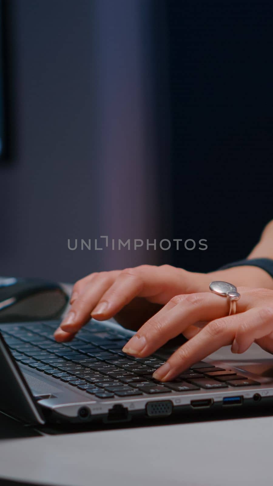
Tell me the distance from the viewpoint to the black keyboard key at (208, 383).
A: 9 in B: 44 in C: 20 in D: 97 in
C
Let me know the depth of the speaker grille at (38, 385).
A: 40 in B: 20 in
B
Measure the black keyboard key at (208, 383) to the silver ring at (226, 293), straight line.
A: 7 in B: 4 in C: 22 in D: 12 in
B
What depth does the camera see the silver ring at (226, 293) at?
A: 23 in B: 43 in C: 78 in D: 141 in
A
Is it more than 17 in from the camera to the spot at (88, 85)?
A: Yes B: No
A
